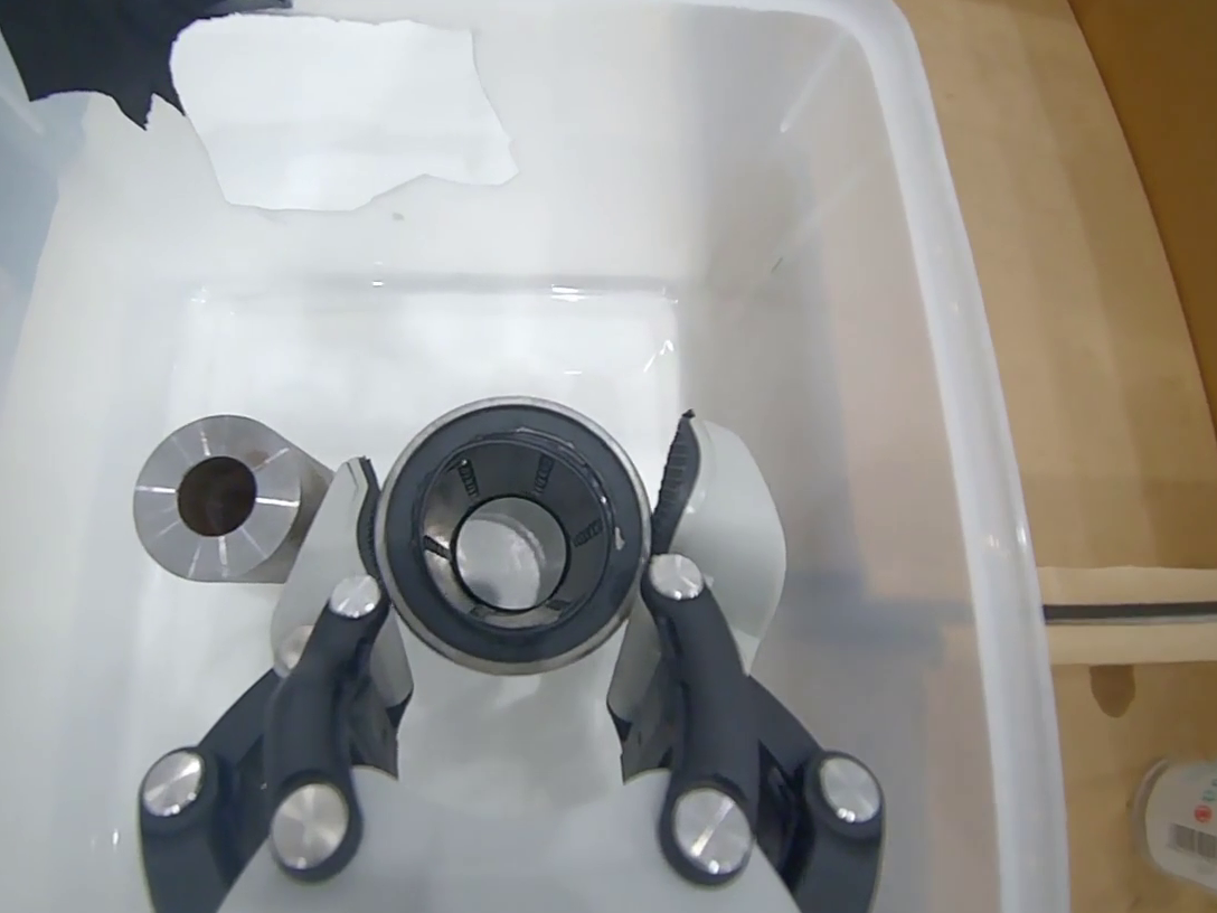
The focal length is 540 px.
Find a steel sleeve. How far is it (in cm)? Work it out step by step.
Pixel: (218, 499)
Edges: (188, 579), (259, 423)
Apparent size = sqrt((259 - 188)^2 + (579 - 423)^2) = 171 px
Physical size: about 3.8 cm
Depth = focal length * physical size / apparent size = 540 * 3.8 / 171 = 12.0 cm
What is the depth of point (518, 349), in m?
0.18
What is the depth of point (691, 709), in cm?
7.0
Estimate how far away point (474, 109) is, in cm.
12.1
